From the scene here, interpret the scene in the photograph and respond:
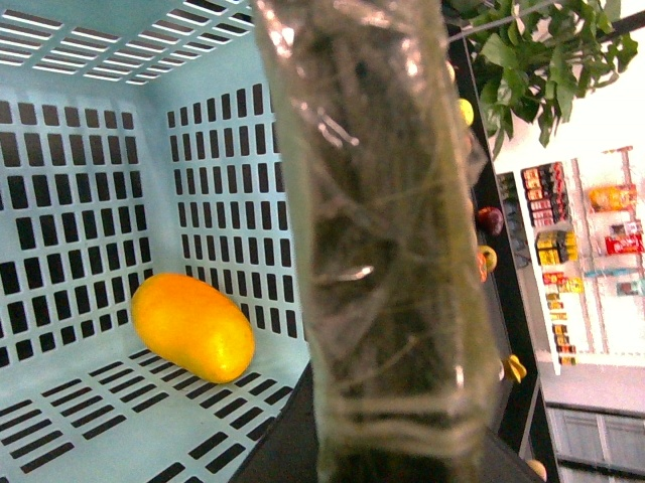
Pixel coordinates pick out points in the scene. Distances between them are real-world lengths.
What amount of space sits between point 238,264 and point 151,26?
17.3cm

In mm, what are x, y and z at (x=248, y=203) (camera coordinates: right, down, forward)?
(-56, -33, 308)

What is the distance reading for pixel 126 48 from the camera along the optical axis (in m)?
0.25

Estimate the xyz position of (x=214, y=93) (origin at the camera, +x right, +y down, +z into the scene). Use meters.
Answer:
(-0.080, -0.115, 0.298)

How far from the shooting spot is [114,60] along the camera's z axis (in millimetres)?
267

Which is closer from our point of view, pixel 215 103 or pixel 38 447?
pixel 38 447

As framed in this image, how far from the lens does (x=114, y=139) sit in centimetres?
31.2

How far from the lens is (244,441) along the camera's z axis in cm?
23.9

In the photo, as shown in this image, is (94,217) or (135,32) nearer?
(135,32)

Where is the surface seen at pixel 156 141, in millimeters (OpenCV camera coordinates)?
(-137, -87, 331)

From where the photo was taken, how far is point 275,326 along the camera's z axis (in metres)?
0.32

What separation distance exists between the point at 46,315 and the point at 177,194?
133 millimetres

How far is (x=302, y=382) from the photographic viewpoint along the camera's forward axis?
0.285ft

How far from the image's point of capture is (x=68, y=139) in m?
0.29

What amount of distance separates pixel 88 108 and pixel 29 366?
0.19m

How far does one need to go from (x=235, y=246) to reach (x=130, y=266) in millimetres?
88

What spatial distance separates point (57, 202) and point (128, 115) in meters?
0.09

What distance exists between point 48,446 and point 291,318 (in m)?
0.17

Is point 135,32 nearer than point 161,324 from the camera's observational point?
Yes

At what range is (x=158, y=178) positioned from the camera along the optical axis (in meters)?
0.34

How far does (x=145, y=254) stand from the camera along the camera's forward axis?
335 millimetres
